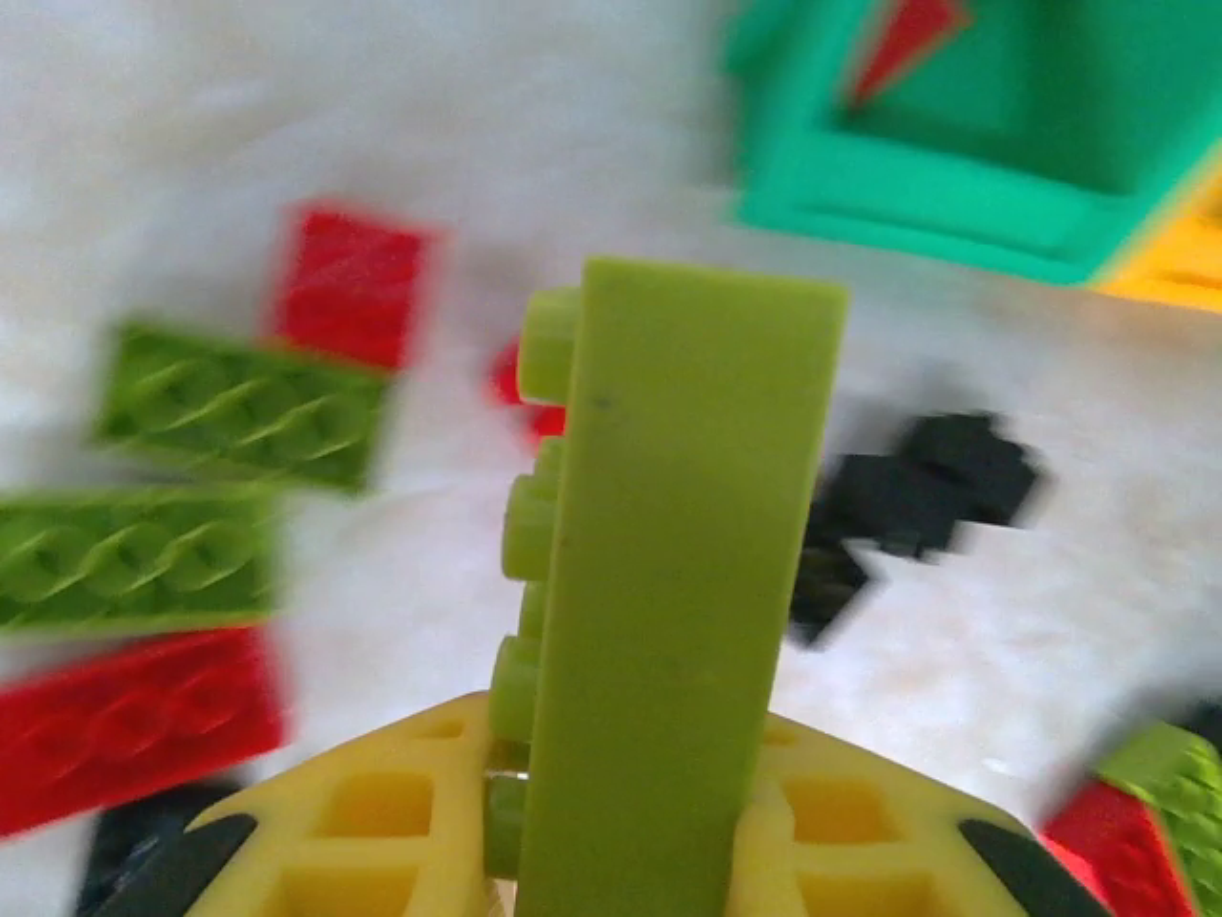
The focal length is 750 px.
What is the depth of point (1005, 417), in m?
0.260
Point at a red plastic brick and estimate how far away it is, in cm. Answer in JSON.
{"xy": [100, 734], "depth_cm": 16.9}
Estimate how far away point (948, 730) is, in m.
0.258
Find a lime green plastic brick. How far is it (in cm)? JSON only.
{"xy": [210, 405], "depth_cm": 17.2}
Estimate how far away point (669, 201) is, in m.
0.224
